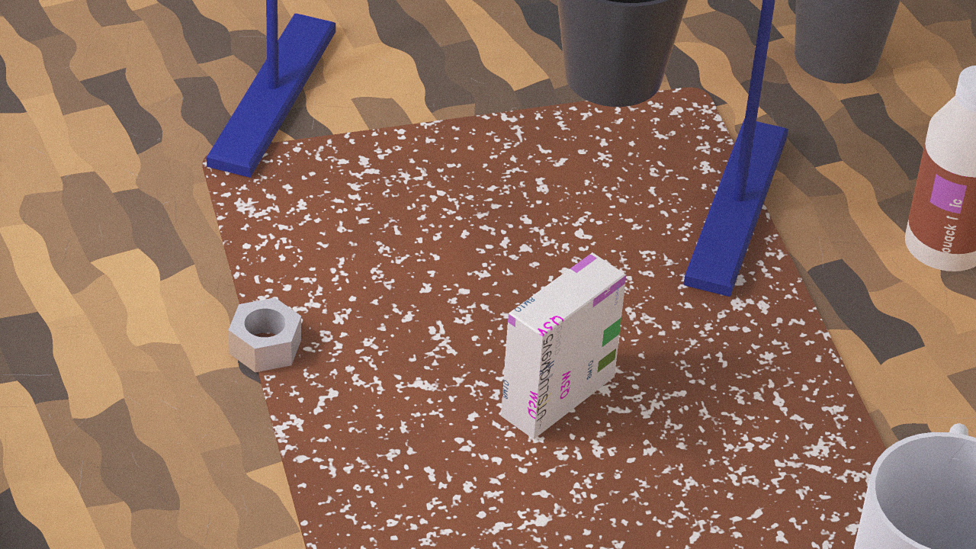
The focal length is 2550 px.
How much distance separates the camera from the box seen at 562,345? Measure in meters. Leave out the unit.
1.45

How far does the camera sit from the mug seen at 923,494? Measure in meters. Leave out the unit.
1.39

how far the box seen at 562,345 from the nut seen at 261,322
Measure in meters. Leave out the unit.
0.20

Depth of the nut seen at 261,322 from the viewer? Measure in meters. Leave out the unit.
1.53

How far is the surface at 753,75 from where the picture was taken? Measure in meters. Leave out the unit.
1.55

